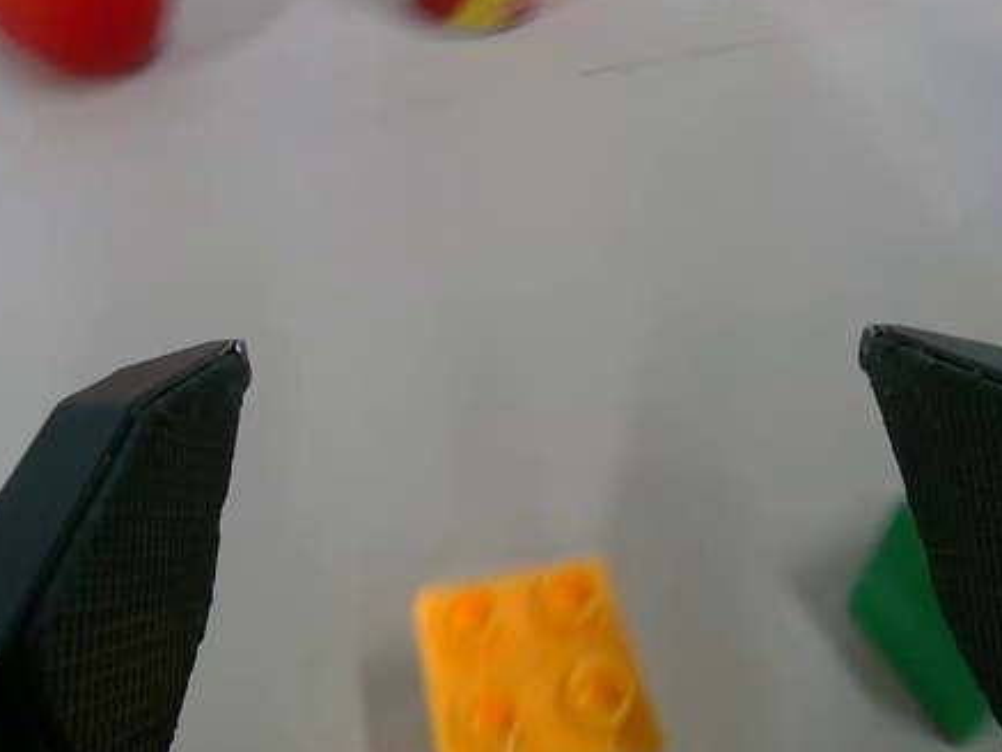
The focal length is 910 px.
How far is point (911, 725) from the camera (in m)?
0.150
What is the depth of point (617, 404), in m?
0.205
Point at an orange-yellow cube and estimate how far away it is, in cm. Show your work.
Position in the image: (549, 743)
Edge pixels: (432, 732), (644, 693)
Apparent size = √((644 - 432)² + (732 - 693)²) = 216 px
Real size ≈ 3.0 cm
Depth = focal length · real size / apparent size = 910 · 3.0 / 216 = 12.6 cm
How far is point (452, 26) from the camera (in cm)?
34.5
